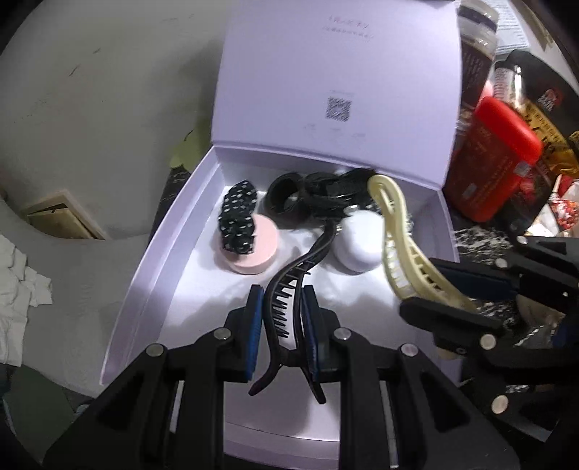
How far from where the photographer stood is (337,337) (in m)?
0.077

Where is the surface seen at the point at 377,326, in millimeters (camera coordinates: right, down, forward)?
(79, 79, 161)

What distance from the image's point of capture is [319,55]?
143 millimetres

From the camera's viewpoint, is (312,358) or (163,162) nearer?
(312,358)

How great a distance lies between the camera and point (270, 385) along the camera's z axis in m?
0.137

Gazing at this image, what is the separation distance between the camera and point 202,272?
0.185 meters

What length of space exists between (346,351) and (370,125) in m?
0.170

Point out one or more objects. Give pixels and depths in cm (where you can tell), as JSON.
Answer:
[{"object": "black spotted scrunchie", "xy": [239, 217], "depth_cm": 14.8}, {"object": "black ring", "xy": [284, 197]}, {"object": "red tin", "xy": [496, 159]}, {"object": "open purple box", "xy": [145, 275], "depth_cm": 13.3}, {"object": "lid", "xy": [340, 83], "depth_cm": 15.1}, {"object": "black hair clip", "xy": [290, 289]}]

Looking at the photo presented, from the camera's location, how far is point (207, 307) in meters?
0.169

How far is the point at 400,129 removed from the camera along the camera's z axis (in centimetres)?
15.7

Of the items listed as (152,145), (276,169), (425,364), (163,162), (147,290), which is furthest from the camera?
(163,162)

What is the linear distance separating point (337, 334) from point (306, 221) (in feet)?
0.426

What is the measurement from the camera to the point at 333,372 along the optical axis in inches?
2.58

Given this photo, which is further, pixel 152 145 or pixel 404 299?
pixel 152 145

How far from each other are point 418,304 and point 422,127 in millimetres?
153

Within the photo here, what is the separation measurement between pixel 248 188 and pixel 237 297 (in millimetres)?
95

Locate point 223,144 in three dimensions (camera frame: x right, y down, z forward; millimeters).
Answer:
(-56, -83, 195)

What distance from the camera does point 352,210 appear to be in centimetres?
17.1
